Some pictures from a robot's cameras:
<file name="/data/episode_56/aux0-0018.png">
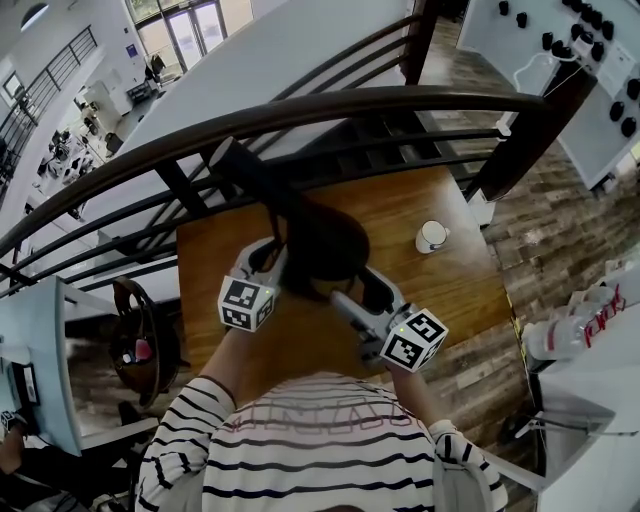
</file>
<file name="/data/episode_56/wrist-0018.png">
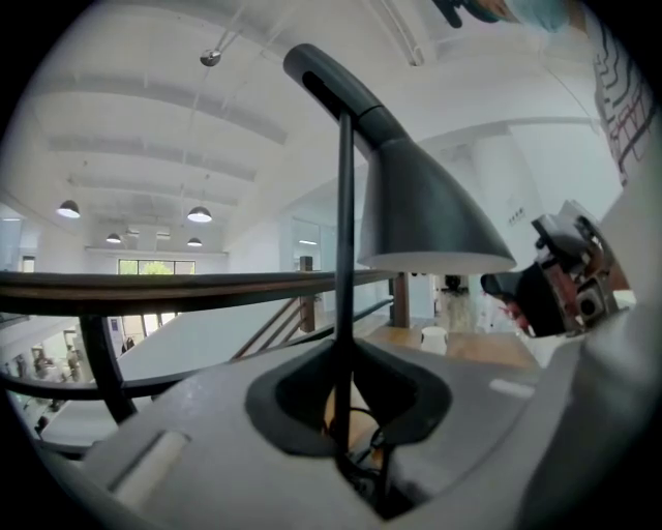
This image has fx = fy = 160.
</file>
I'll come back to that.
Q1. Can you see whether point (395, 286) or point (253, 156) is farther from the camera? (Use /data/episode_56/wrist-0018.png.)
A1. point (253, 156)

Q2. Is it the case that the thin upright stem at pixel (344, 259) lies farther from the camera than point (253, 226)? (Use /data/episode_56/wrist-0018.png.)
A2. No.

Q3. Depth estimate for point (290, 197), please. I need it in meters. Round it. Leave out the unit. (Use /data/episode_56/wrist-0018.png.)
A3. 2.5

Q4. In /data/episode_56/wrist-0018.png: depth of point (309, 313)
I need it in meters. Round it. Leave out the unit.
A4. 2.3

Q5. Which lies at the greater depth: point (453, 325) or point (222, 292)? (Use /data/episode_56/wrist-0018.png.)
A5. point (453, 325)

